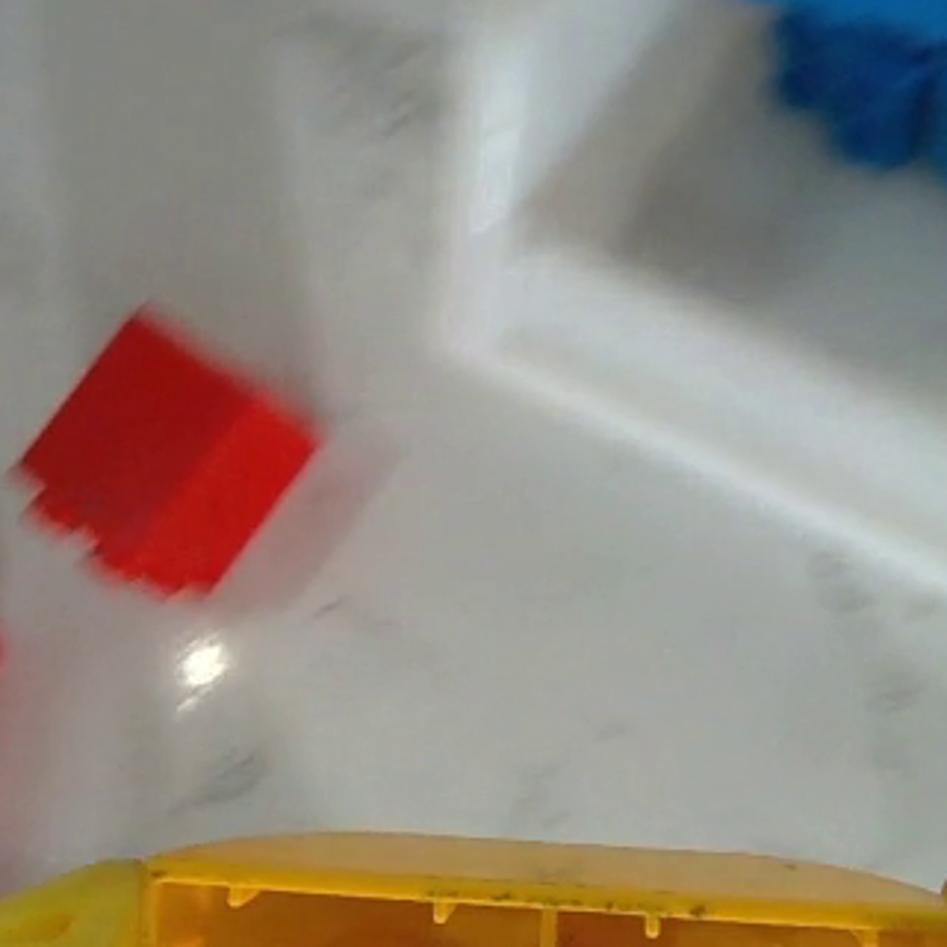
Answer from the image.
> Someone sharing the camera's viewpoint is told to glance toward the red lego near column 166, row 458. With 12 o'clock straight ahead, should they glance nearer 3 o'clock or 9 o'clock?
9 o'clock
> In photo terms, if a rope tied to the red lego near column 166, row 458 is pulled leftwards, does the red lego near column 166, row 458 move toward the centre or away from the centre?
away from the centre
